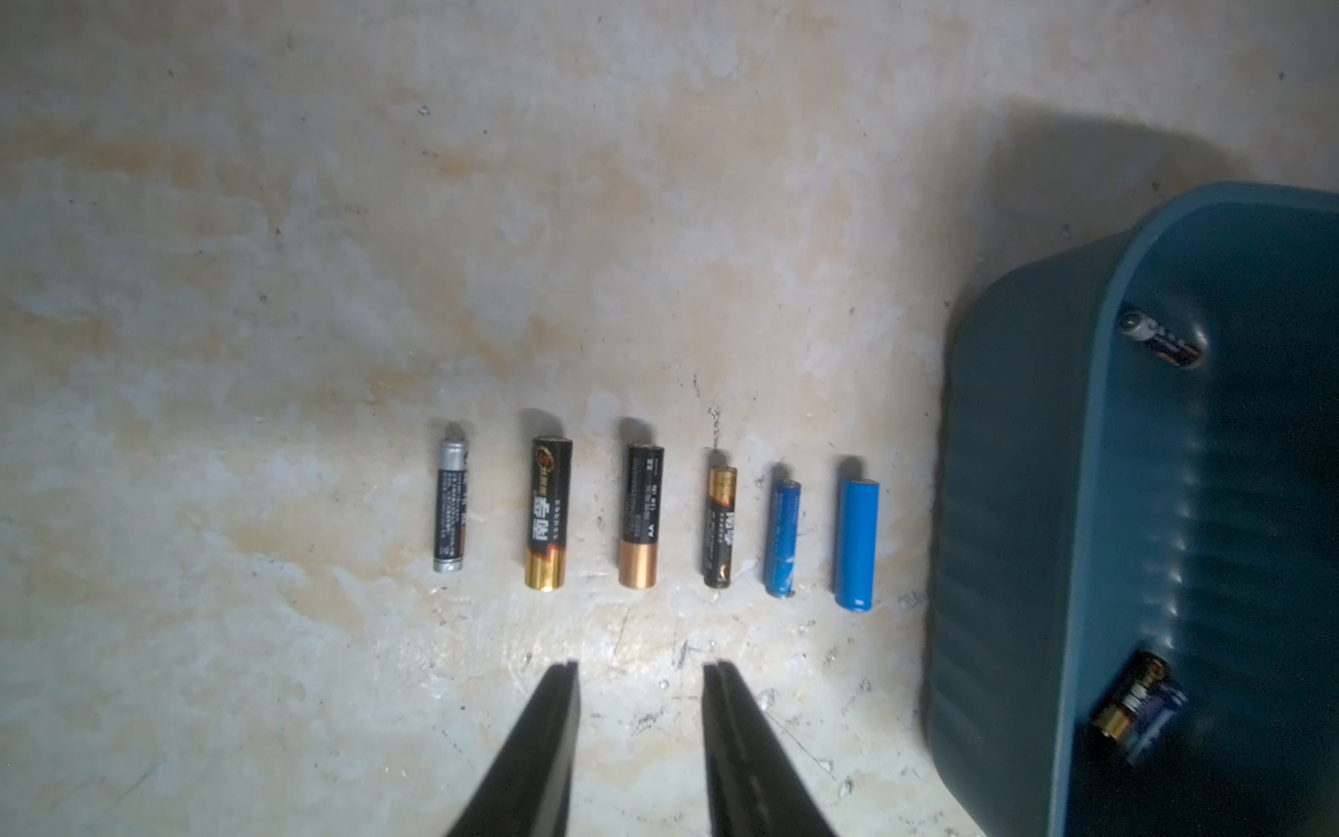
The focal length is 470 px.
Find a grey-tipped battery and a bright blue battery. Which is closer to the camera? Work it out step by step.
Grey-tipped battery: pixel (448, 545), depth ≈ 15.7 cm
Bright blue battery: pixel (858, 533), depth ≈ 18.3 cm
Depths: 15.7 < 18.3
Answer: grey-tipped battery
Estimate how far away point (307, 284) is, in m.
0.152
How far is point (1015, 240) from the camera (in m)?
0.200
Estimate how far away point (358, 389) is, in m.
0.157
